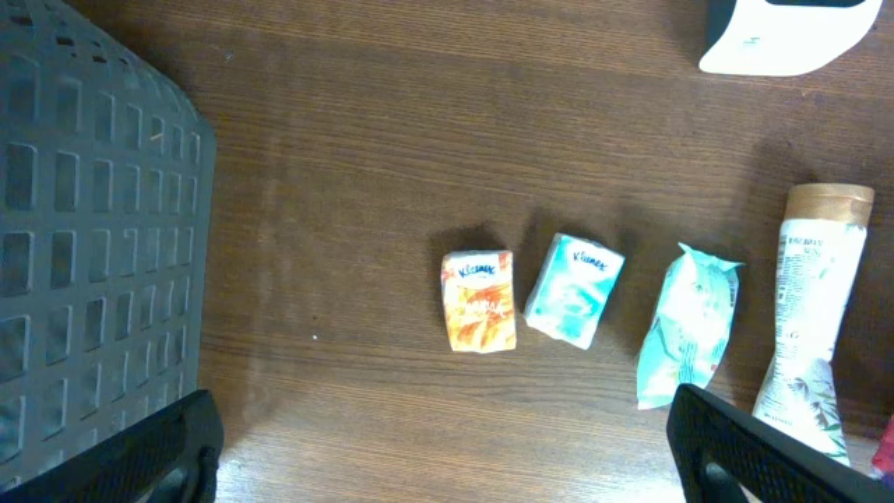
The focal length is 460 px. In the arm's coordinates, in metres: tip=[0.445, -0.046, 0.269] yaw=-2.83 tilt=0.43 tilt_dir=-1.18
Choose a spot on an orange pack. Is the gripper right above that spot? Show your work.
Orange pack: pixel (477, 271)
Where the gripper would land: (460, 289)
Offset right in the picture ≈ 0.013 m
Offset up in the picture ≈ 0.013 m
Picture right, in the arm's axes = (cos(yaw), sin(yaw)) = (cos(-2.83), sin(-2.83)) = (-0.952, -0.307)
Picture up, in the arm's axes = (-sin(yaw), cos(yaw)) = (0.307, -0.952)
Move = offset right × picture right + offset up × picture up = 0.013 × (-0.952, -0.307) + 0.013 × (0.307, -0.952) = (-0.008, -0.016) m
Goal = tip + move = (0.445, -0.046) + (-0.008, -0.016) = (0.437, -0.062) m
Length of the move = √((-0.008)² + (-0.016)²) = 0.018 m
Lined up (within 0.02 m)? 0.018 < 0.02, so yes
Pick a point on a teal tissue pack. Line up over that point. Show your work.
Teal tissue pack: pixel (581, 266)
Where the gripper would land: (460, 289)
Offset right in the picture ≈ 0.091 m
Offset up in the picture ≈ 0.018 m
Picture right, in the arm's axes = (cos(yaw), sin(yaw)) = (cos(-2.83), sin(-2.83)) = (-0.952, -0.307)
Picture up, in the arm's axes = (-sin(yaw), cos(yaw)) = (0.307, -0.952)
Move = offset right × picture right + offset up × picture up = 0.091 × (-0.952, -0.307) + 0.018 × (0.307, -0.952) = (-0.081, -0.045) m
Goal = tip + move = (0.445, -0.046) + (-0.081, -0.045) = (0.364, -0.091) m
Length of the move = √((-0.081)² + (-0.045)²) = 0.093 m
Lined up before moving (within 0.02 m)? 0.093 ≥ 0.02, so no
